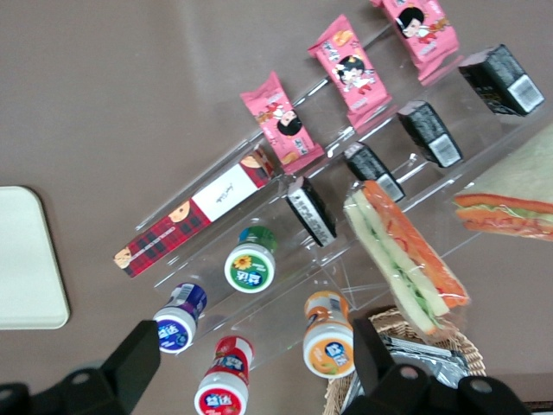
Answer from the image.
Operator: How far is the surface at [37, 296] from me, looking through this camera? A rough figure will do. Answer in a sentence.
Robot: The distance from the camera to the surface at [37, 296] comes out to 597 mm.
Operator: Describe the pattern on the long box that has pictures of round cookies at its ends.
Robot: It has a red and black plaid pattern.
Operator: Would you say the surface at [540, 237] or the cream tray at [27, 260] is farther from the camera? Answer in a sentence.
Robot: Ranking the surface at [540, 237] and the cream tray at [27, 260] by depth, the farther comes out as the cream tray at [27, 260].
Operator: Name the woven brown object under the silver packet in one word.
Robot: Basket
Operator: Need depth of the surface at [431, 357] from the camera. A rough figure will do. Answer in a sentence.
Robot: The surface at [431, 357] sits 498 mm from the camera.
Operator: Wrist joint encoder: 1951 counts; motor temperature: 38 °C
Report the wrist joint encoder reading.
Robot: The wrist joint encoder reads 1951 counts.
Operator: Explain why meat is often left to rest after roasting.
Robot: Resting lets the juices settle back into the meat so that fewer run out when it is cut.
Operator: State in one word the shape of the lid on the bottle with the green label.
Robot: Round
